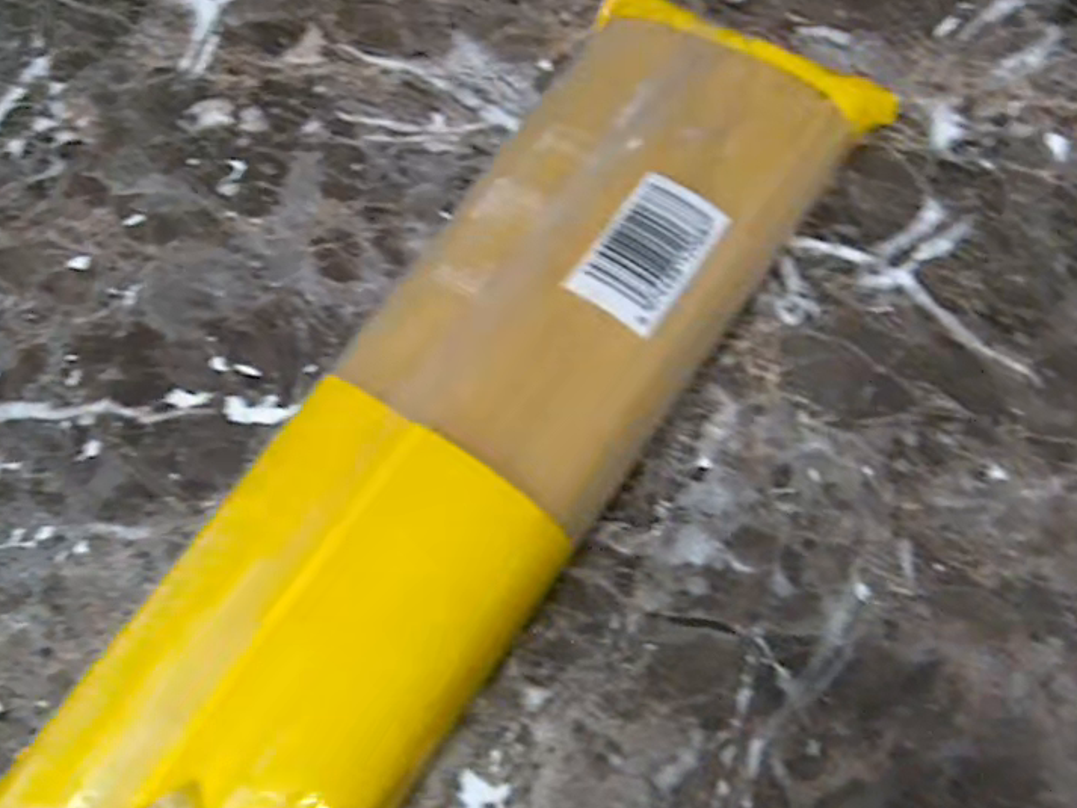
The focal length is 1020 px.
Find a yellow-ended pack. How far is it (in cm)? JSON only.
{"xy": [201, 801], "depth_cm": 21.2}
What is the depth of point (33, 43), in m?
0.339
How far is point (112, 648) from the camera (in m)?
0.236
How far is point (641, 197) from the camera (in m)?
0.258
